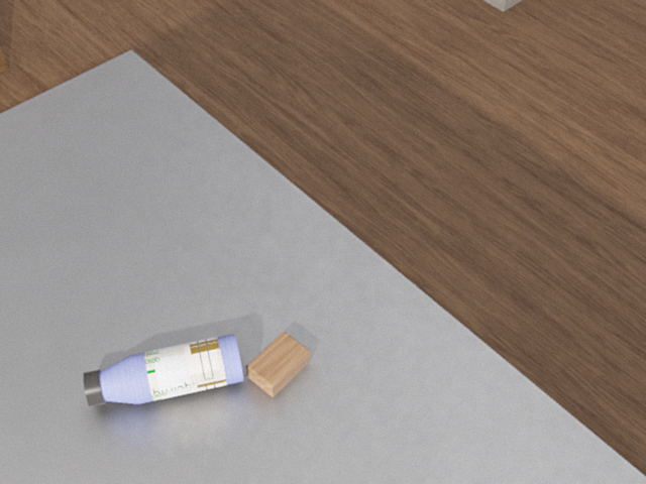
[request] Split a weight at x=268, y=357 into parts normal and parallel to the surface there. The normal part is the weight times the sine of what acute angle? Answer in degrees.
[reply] 90°
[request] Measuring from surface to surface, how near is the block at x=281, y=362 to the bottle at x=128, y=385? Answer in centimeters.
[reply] 0.5 cm
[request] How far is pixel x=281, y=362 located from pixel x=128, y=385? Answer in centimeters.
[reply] 13.2 cm
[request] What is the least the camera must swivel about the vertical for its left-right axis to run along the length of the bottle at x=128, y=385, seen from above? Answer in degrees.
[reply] 15°
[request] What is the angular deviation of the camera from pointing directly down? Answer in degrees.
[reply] 39°
